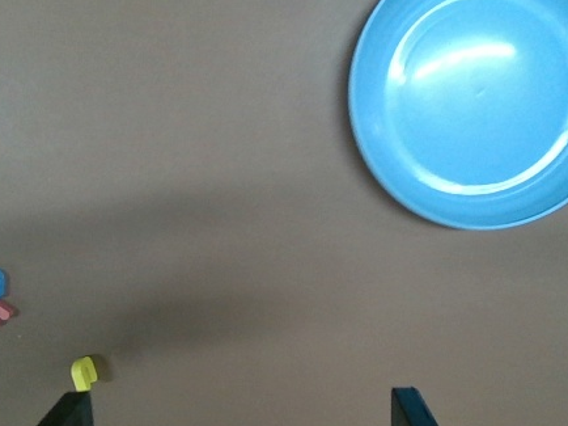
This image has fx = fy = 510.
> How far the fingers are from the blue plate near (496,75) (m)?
0.307
